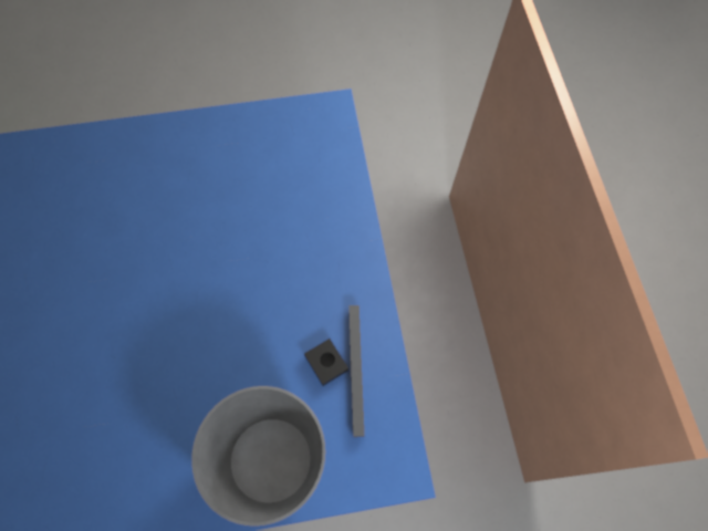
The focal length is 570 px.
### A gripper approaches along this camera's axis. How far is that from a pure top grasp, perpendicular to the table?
23 degrees

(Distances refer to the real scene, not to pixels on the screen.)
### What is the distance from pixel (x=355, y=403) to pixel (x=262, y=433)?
181 millimetres

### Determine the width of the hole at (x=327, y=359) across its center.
29 millimetres

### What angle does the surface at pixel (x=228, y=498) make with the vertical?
12 degrees

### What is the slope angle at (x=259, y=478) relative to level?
0 degrees

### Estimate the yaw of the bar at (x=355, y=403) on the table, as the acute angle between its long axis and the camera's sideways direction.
88 degrees

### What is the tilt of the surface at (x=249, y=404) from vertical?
11 degrees

